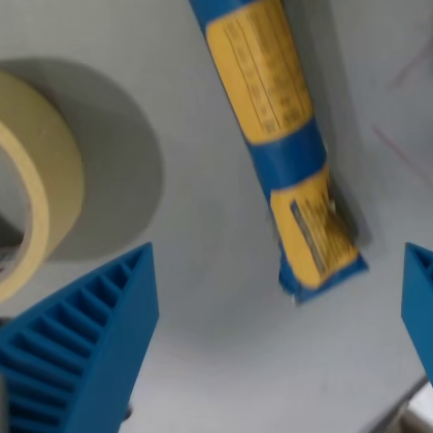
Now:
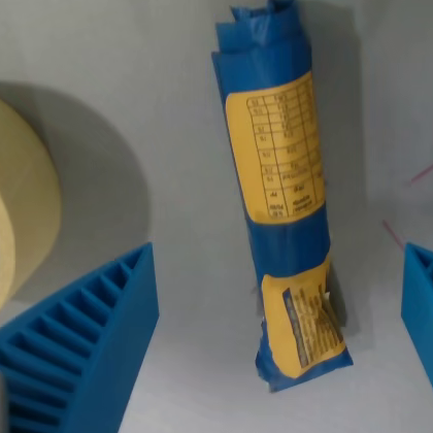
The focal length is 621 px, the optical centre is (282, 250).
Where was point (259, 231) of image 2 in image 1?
[257, 149]
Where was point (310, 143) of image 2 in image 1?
[288, 56]
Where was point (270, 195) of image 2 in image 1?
[261, 112]
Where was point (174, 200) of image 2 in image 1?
[180, 142]
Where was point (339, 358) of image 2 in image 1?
[354, 263]
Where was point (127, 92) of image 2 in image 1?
[120, 48]
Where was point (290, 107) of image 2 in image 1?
[262, 24]
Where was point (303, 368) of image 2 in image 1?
[322, 276]
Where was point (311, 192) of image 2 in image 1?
[297, 103]
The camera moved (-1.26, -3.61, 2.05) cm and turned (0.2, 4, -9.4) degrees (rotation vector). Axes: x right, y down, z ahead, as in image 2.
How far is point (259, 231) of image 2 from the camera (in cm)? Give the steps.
Match in image 1: (257, 149)
Lens distortion: small
Without the rotation = (257, 149) rotated by (-0.2, -4, 9.4) degrees = (230, 144)
Disparity in y = 144 - 231 = -87 px
Pixels from centre = 144 - 250 = -106 px
Depth = (focal length × move down - pixels from centre × move ahead) / disparity = (621 × (-3.61) - (-106) × 2.05) / (-87) = (-2241.81 - (-217.3)) / (-87) = -2024.51 / (-87) = 23.3 cm
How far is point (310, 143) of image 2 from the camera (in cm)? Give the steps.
Match in image 1: (288, 56)
Lens distortion: small
Without the rotation = (288, 56) rotated by (-0.2, -4, 9.4) degrees = (276, 58)
Disparity in y = 58 - 143 = -85 px
Pixels from centre = 58 - 250 = -192 px
Depth = (focal length × move down - pixels from centre × move ahead) / disparity = (621 × (-3.61) - (-192) × 2.05) / (-85) = (-2241.81 - (-393.6)) / (-85) = -1848.21 / (-85) = 21.7 cm
